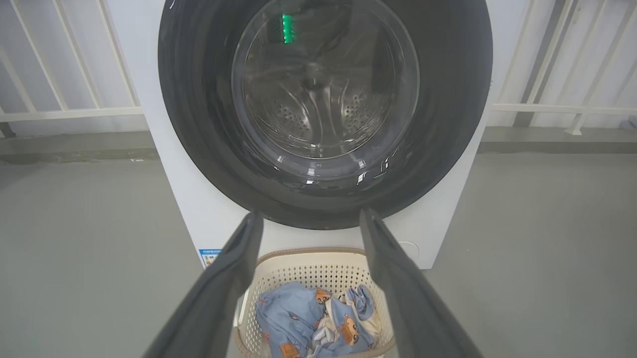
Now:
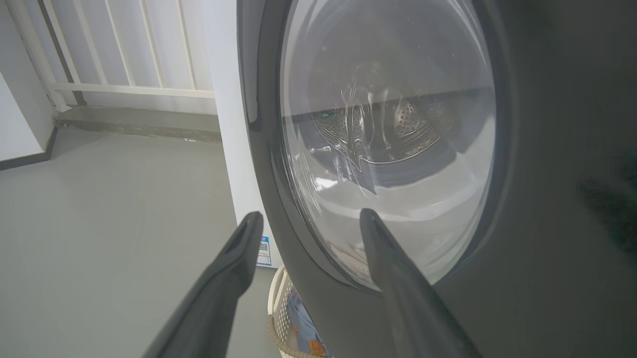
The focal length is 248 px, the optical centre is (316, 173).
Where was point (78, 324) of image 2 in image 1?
out of view
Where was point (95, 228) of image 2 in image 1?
[39, 270]
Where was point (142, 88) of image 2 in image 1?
[76, 111]
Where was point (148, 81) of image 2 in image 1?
[82, 103]
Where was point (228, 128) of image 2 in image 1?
[167, 144]
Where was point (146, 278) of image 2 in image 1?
[103, 314]
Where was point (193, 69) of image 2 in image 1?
[131, 86]
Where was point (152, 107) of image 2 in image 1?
[90, 130]
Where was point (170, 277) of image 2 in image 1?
[130, 308]
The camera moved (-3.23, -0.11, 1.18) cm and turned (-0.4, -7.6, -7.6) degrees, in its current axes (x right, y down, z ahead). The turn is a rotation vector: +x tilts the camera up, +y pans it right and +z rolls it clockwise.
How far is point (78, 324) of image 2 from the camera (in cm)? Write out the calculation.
In image 1: out of view, so can't triangulate
Depth by eye: about 49.3 cm
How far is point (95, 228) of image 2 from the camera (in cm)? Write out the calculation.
In image 1: (39, 270)
Lens distortion: too large to triangulate
Depth by eye: about 73.1 cm
